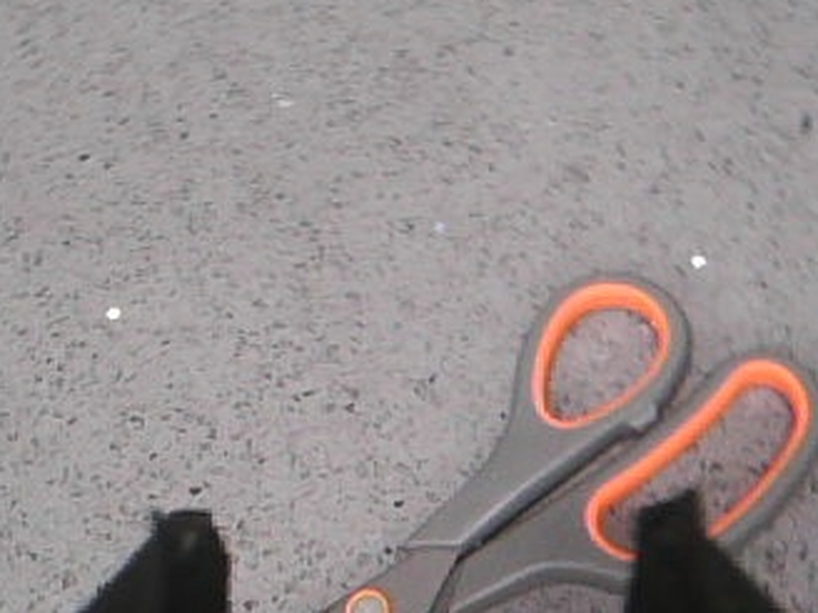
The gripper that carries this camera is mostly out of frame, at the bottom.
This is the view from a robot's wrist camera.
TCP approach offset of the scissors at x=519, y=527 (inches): 6.0
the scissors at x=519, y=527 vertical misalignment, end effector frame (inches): down 3.6
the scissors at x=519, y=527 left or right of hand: right
